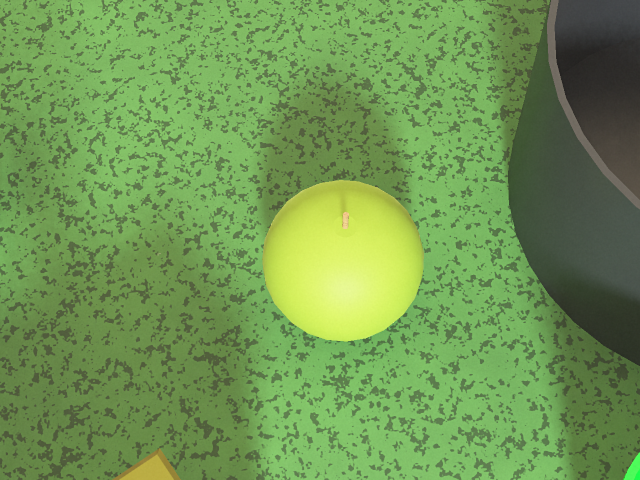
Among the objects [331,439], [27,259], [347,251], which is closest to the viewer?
[347,251]

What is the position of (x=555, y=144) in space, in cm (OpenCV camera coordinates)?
(9.3, -3.8, 44.3)

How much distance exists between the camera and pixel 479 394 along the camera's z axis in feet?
1.621

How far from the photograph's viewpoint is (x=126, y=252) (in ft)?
1.717

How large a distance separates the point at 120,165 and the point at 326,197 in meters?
0.127

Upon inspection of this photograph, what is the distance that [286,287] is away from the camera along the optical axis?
0.464 m

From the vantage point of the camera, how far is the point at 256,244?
526 mm

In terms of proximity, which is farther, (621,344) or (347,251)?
(621,344)

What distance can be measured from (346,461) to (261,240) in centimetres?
11.2

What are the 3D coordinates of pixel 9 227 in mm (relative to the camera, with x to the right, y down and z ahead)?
(-146, -6, 529)

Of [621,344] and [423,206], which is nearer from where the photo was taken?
[621,344]

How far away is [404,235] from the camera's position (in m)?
0.466

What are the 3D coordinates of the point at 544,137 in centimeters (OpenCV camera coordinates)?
(9.1, -4.1, 45.4)

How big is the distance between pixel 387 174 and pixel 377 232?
0.294 feet

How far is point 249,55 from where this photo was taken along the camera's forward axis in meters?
0.574

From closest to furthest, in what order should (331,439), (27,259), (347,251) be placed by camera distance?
(347,251) → (331,439) → (27,259)

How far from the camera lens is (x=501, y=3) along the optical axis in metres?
0.590

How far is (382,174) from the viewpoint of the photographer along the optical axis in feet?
1.782

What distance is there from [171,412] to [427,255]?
0.452 feet

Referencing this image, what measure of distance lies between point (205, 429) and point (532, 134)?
188 millimetres

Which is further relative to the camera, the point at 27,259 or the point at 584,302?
the point at 27,259

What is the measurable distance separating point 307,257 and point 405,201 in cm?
9.6

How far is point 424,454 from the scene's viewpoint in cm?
48.2
